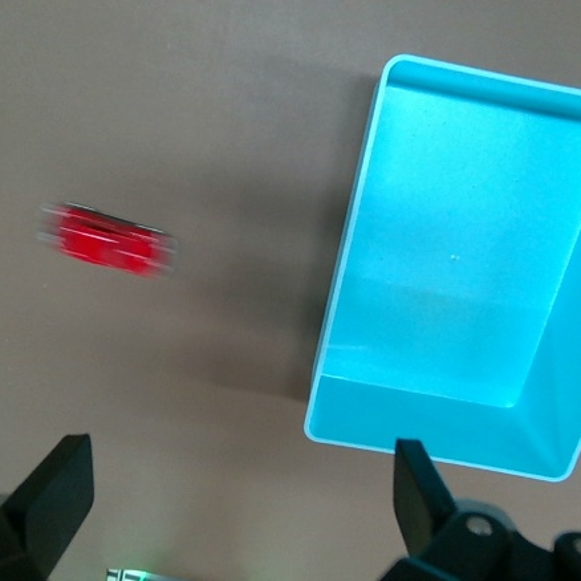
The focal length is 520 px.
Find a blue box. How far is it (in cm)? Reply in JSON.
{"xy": [515, 208], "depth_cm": 48.4}
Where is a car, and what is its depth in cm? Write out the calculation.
Position in the image: (88, 235)
Endpoints: (43, 220), (173, 262)
Size in the image = sqrt((173 - 43)**2 + (262 - 220)**2) = 137 px
Actual size ~ 13.4 cm
Distance = focal length * actual size / size in the image = 520 * 13.4 / 137 = 50.9 cm
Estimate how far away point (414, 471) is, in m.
0.127
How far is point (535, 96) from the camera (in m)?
0.404
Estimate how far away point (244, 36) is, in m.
0.449
